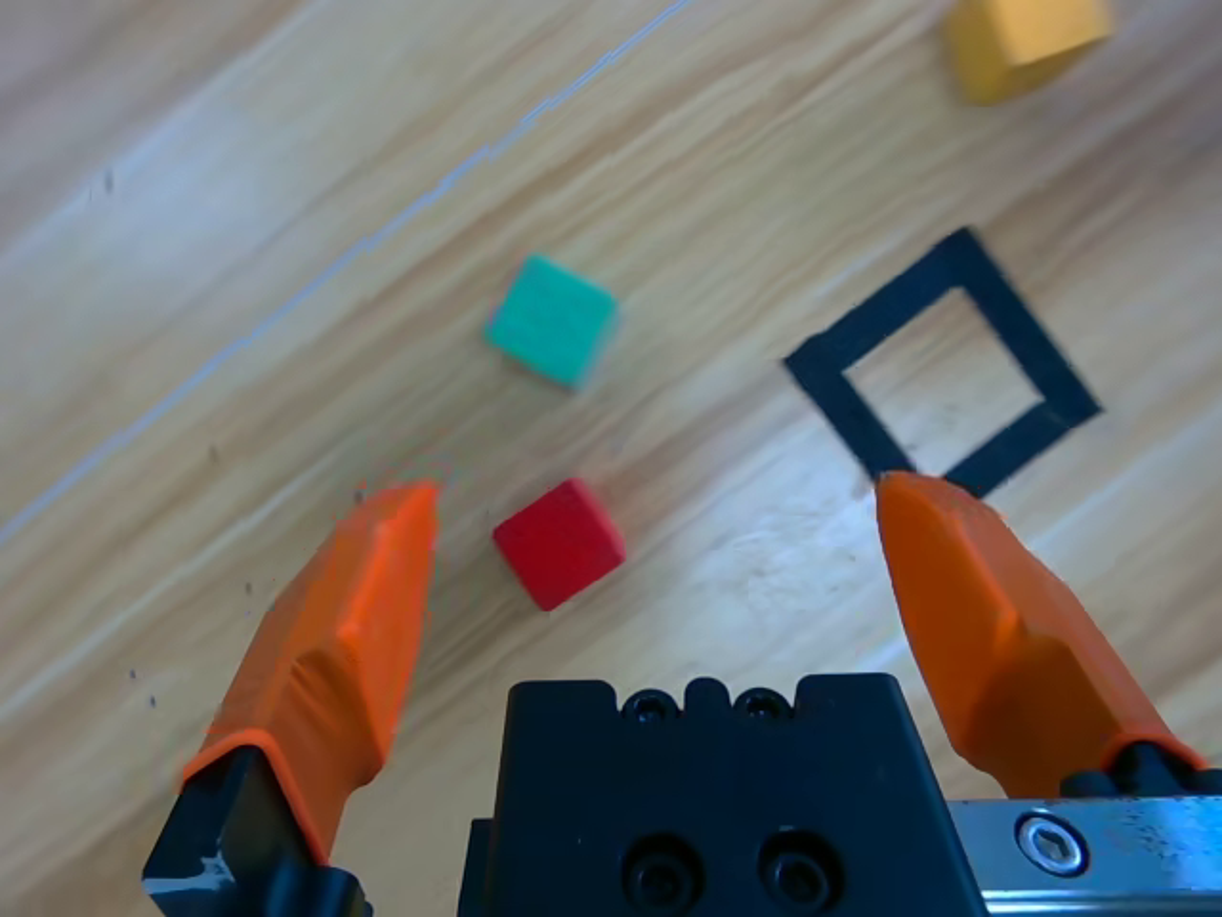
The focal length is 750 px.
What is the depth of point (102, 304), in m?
0.345
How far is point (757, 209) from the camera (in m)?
0.332
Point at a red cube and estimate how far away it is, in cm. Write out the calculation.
Pixel: (556, 543)
Opposite edges: (516, 574), (606, 513)
Size in the image = sqrt((606 - 516)^2 + (574 - 513)^2) = 109 px
Physical size ≈ 4.3 cm
Depth = focal length * physical size / size in the image = 750 * 4.3 / 109 = 29.6 cm
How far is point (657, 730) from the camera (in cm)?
7.6
